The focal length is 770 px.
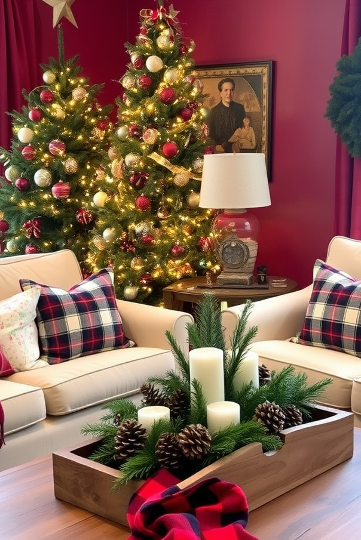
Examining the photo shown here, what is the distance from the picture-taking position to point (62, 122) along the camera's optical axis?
15.5ft

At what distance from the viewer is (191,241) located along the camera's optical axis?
454 centimetres

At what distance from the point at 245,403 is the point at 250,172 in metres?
2.15

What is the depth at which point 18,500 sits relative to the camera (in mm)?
2047

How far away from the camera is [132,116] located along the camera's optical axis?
4597 millimetres

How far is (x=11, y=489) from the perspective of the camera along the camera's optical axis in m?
2.12

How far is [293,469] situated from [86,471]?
557mm

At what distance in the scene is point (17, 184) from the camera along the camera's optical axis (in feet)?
15.4

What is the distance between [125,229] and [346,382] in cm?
191

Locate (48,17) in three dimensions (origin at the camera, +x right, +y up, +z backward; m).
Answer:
(-0.88, 1.69, -5.24)

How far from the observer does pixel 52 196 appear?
4752mm

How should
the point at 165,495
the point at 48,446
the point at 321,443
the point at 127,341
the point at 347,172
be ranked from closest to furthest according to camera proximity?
1. the point at 165,495
2. the point at 321,443
3. the point at 48,446
4. the point at 127,341
5. the point at 347,172

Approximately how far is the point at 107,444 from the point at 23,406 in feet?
3.10

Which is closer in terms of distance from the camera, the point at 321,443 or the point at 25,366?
the point at 321,443

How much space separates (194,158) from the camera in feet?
15.0

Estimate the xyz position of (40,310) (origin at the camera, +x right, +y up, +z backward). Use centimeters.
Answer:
(-61, -18, -337)

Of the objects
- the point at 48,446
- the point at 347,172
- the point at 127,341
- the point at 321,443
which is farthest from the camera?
the point at 347,172

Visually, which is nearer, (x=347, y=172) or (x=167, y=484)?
(x=167, y=484)

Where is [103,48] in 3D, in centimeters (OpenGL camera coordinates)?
(-55, 159, -562)

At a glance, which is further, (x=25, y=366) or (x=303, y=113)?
(x=303, y=113)

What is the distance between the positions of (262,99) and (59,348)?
2367 mm

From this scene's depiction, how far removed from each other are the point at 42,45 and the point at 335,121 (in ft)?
6.93

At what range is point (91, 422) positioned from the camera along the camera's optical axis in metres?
3.18
